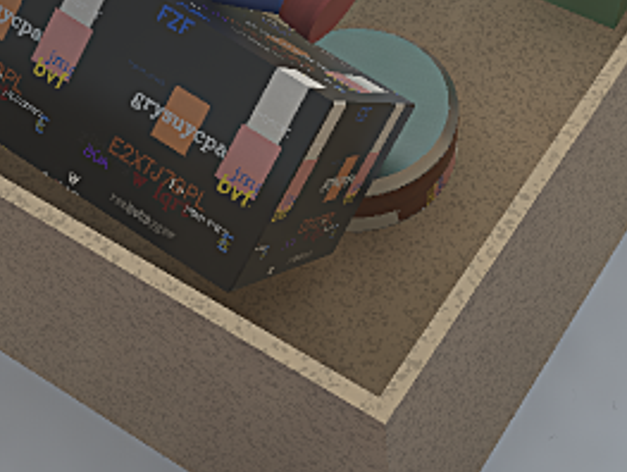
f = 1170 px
From the camera's point of view, is the spot at (118, 160) more than 300 mm away? Reply YES or NO.
YES
From the camera's point of view, is the spot at (41, 22) more than 730 mm away? Reply YES or NO.
NO
From the camera's point of view, is the box @ (91, 56) more than 590 mm away? Reply YES or NO.
NO
From the camera's point of view, is the spot at (413, 237) more than 700 mm away? Reply YES or NO.
NO
